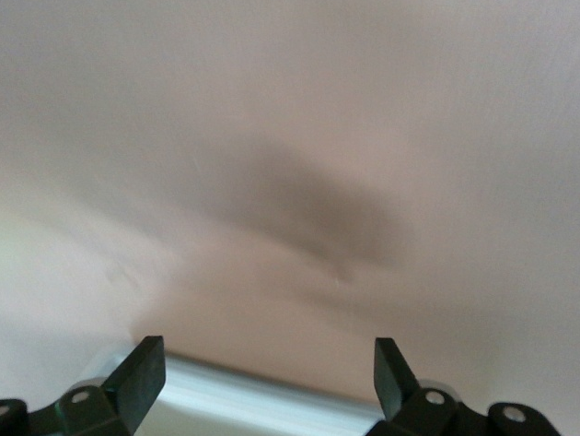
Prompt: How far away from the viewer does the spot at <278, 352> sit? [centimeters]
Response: I'd say 24.9 cm.

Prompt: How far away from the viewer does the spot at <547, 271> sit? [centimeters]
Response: I'd say 16.4 cm.

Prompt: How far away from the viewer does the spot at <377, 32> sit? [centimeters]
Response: I'd say 13.0 cm.

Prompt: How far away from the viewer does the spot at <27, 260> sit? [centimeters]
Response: I'd say 26.6 cm.

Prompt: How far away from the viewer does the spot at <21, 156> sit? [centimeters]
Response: I'd say 20.9 cm.

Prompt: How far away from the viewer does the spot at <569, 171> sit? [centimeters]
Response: I'd say 13.9 cm.

